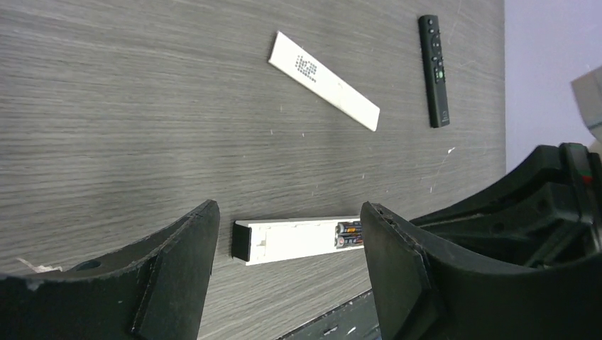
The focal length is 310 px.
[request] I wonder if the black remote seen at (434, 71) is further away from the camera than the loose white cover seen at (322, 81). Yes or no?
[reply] Yes.
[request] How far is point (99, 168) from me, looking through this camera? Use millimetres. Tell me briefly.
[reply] The distance between the lens and point (99, 168) is 173 millimetres.
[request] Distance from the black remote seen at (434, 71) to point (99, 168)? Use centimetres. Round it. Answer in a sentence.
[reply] The vector from point (99, 168) to the black remote seen at (434, 71) has a length of 41 centimetres.
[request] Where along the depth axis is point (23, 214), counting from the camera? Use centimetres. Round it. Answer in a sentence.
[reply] The estimated depth of point (23, 214) from the camera is 15 centimetres.
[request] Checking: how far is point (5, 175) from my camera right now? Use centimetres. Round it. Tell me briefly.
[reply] Point (5, 175) has a depth from the camera of 15 centimetres.
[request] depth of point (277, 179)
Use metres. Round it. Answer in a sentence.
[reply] In this image, the depth of point (277, 179) is roughly 0.26 metres.
